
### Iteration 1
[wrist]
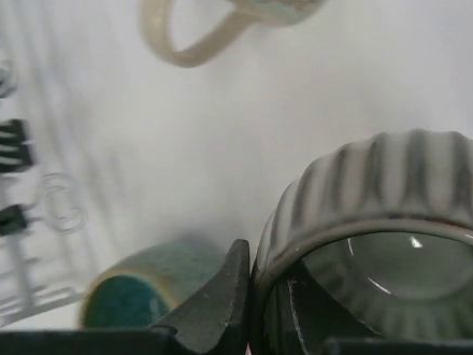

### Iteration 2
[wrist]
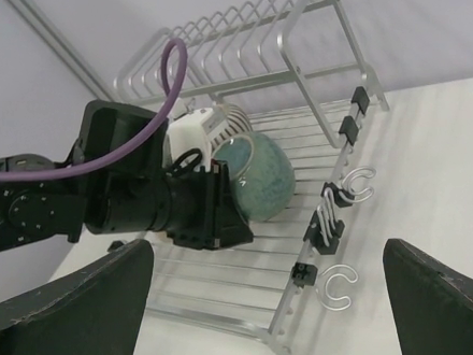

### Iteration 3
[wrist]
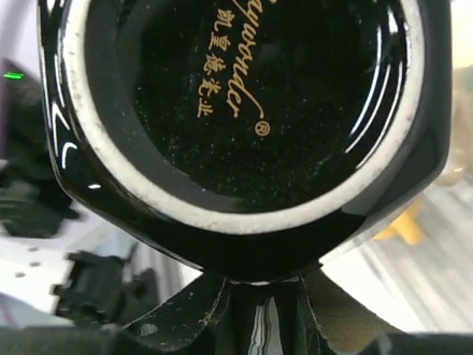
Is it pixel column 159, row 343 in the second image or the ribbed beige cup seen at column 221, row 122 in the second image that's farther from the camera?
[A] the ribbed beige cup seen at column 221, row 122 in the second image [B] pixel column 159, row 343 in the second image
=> [B] pixel column 159, row 343 in the second image
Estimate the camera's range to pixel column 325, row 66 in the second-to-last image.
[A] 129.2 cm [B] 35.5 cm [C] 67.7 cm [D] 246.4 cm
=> [C] 67.7 cm
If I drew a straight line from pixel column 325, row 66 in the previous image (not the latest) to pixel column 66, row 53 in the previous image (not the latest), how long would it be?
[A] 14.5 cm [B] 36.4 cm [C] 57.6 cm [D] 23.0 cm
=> [C] 57.6 cm
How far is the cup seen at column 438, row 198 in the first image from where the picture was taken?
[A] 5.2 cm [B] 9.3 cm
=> [B] 9.3 cm
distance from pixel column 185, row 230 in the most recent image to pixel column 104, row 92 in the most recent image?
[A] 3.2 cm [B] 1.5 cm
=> [A] 3.2 cm
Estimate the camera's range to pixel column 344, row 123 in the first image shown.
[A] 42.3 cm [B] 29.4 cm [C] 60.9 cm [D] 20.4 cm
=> [B] 29.4 cm
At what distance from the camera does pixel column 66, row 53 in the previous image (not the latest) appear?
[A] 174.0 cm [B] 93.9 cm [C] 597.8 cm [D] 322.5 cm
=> [B] 93.9 cm
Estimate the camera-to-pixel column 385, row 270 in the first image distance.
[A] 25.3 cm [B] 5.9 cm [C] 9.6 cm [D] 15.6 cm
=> [D] 15.6 cm
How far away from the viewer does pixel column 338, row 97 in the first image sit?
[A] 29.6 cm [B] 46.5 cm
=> [A] 29.6 cm
